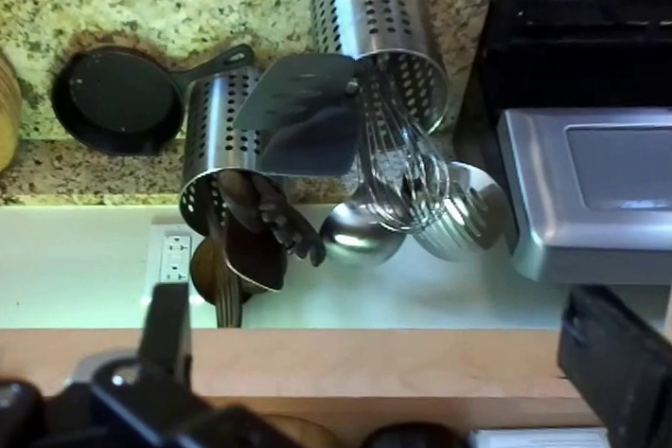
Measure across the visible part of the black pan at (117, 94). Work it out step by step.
True span ≈ 12.3 cm
Opposite edges: (152, 59), (153, 153)
Apparent span = sqrt((153 - 152)^2 + (153 - 59)^2) = 94 px
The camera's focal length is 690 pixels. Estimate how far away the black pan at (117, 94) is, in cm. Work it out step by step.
Distance from the camera = focal length * true span / apparent span = 690 * 12.3 / 94 = 90.3 cm
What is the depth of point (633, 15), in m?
0.756
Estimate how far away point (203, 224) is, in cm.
76.8
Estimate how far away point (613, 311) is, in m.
0.142
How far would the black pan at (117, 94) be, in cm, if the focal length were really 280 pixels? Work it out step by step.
Distance from the camera = focal length * true span / apparent span = 280 * 12.3 / 94 = 36.6 cm
